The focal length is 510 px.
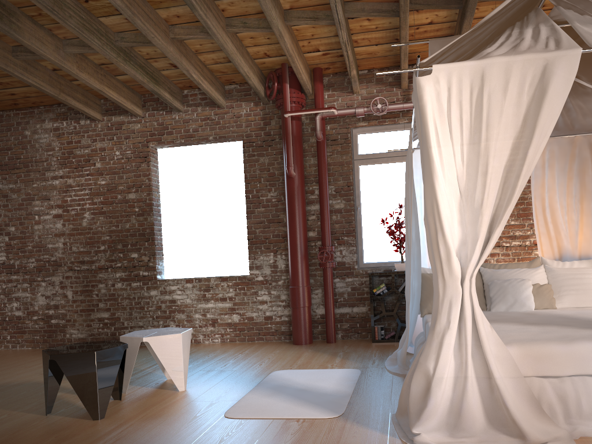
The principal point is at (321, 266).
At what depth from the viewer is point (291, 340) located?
6611 millimetres

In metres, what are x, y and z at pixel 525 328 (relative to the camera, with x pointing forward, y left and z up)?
(3.48, -1.39, -0.43)

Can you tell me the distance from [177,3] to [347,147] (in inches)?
102

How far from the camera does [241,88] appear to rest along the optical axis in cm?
663

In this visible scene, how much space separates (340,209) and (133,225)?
9.26 feet

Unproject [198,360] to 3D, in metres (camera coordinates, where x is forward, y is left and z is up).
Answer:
(5.64, 1.36, -1.04)

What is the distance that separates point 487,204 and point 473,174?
198 millimetres

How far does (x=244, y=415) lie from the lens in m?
3.48

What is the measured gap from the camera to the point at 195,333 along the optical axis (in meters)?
6.81

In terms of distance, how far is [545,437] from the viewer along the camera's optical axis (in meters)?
2.67

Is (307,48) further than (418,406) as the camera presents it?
Yes

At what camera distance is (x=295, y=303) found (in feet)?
20.6

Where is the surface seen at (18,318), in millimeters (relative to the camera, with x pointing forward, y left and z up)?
(7220, 4289, -738)

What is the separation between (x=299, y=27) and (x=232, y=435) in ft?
13.4

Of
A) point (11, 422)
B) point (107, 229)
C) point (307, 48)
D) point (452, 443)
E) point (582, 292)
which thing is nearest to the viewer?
point (452, 443)

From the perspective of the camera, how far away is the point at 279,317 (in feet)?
21.7

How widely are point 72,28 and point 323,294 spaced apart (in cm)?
390

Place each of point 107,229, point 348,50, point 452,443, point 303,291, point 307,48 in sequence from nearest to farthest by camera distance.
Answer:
point 452,443, point 348,50, point 307,48, point 303,291, point 107,229

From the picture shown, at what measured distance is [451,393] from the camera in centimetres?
285

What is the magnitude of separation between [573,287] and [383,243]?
2.48m

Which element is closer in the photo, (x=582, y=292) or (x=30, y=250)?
(x=582, y=292)

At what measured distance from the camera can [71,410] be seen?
12.8 ft

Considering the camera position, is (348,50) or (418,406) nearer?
(418,406)
